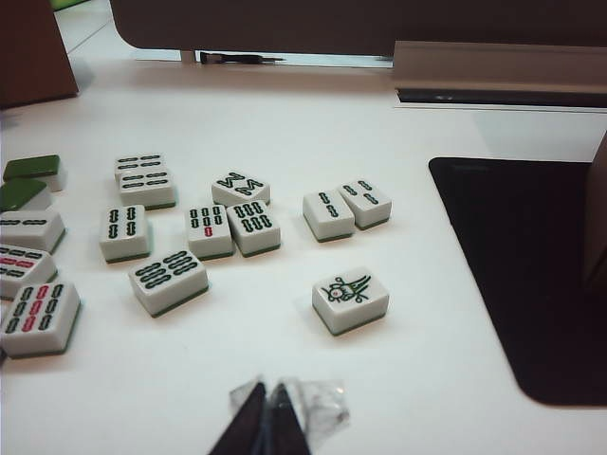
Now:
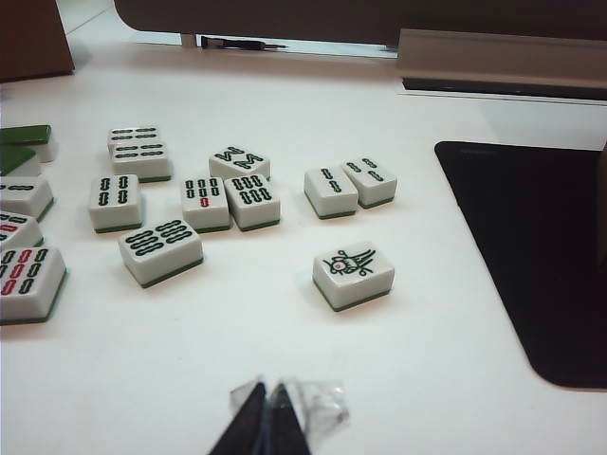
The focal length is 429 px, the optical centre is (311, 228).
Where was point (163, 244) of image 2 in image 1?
[171, 276]
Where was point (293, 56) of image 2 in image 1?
[291, 69]
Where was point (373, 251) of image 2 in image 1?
[368, 277]
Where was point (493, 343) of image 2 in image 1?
[482, 364]
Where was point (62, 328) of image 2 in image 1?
[79, 360]
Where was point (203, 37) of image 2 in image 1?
[202, 53]
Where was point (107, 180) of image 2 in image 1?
[116, 212]
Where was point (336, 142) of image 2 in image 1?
[333, 161]
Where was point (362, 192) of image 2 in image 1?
[358, 216]
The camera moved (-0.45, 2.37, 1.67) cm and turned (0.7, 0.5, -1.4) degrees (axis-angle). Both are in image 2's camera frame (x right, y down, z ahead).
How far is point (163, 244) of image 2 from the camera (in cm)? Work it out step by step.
Same point in image 1: (171, 276)
Lens distortion: small
Without the rotation = (171, 276) rotated by (-0.7, -0.5, 1.4) degrees = (165, 278)
Disparity in y = 278 - 244 = 34 px
Pixels from centre = 278 - 228 = 50 px
Depth = (focal length × move down - pixels from centre × move ahead) / disparity = (429 × 2.37 - 50 × 1.67) / 34 = (1016.73 - 83.5) / 34 = 933.23 / 34 = 27.4 cm
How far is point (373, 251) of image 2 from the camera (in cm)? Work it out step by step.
Same point in image 1: (368, 277)
Lens distortion: small
Without the rotation = (368, 277) rotated by (-0.7, -0.5, 1.4) degrees = (363, 284)
Disparity in y = 284 - 251 = 33 px
Pixels from centre = 284 - 228 = 56 px
Depth = (focal length × move down - pixels from centre × move ahead) / disparity = (429 × 2.37 - 56 × 1.67) / 33 = (1016.73 - 93.52) / 33 = 923.21 / 33 = 28.0 cm
